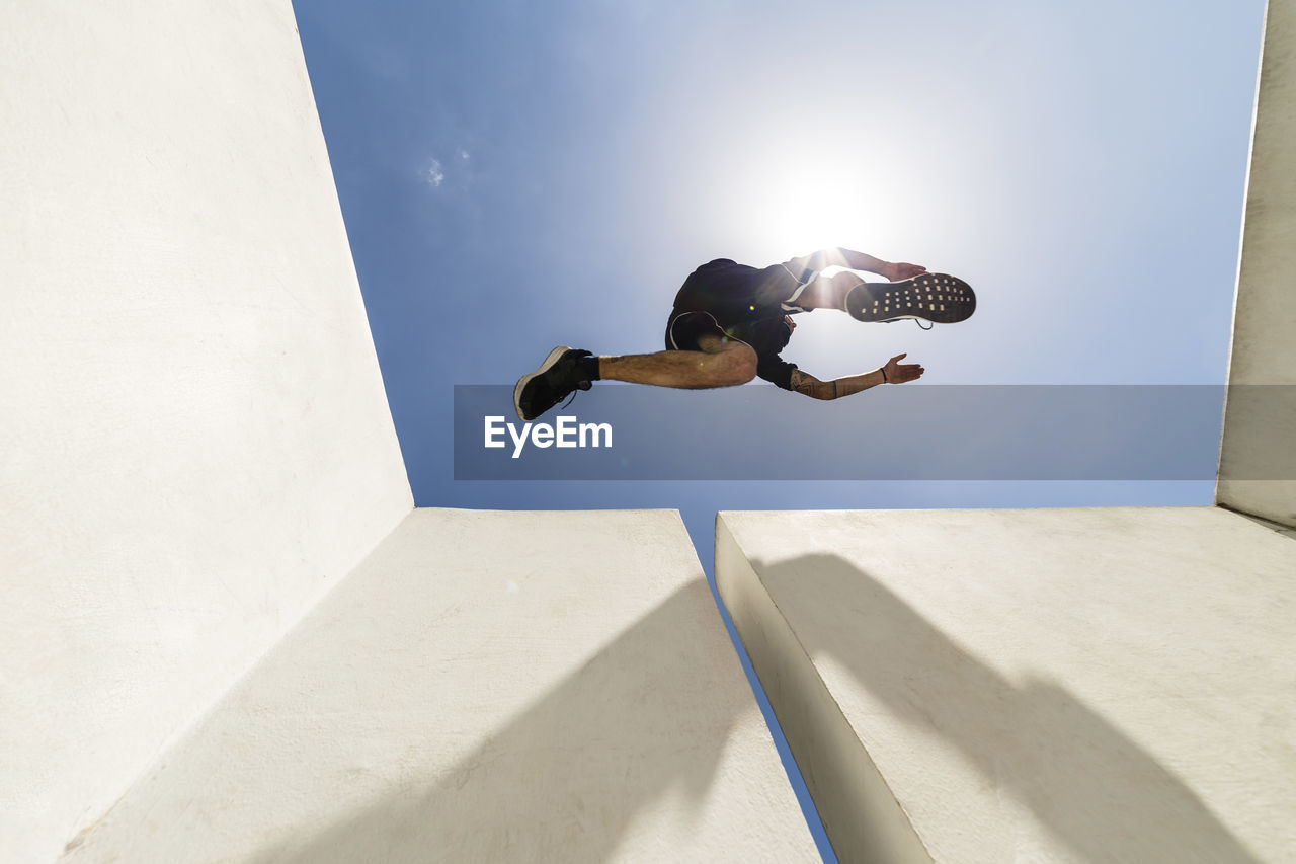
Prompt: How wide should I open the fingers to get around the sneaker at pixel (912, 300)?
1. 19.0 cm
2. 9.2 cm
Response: 2

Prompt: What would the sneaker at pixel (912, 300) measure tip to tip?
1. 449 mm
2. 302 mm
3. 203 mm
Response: 2

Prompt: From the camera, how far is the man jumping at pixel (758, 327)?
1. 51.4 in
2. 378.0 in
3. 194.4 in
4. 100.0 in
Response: 1

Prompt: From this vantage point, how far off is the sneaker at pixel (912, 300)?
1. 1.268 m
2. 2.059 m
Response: 1

